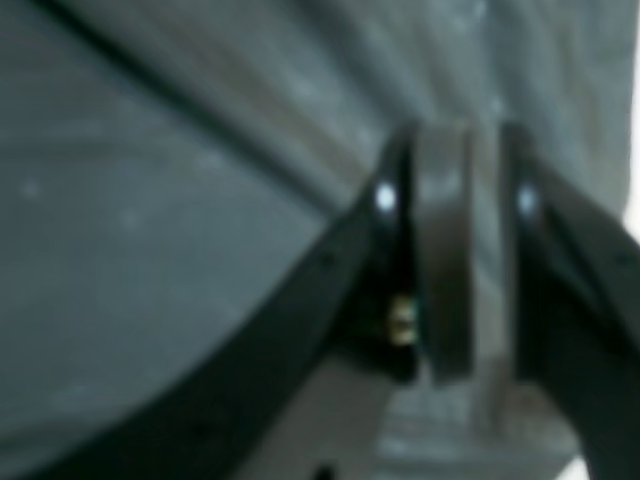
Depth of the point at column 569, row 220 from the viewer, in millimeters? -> 84
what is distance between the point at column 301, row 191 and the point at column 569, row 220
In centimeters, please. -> 8.9
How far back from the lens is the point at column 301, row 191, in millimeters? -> 163
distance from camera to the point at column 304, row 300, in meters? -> 0.079
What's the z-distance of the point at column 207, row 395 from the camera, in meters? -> 0.066
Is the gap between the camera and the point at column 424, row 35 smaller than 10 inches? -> yes
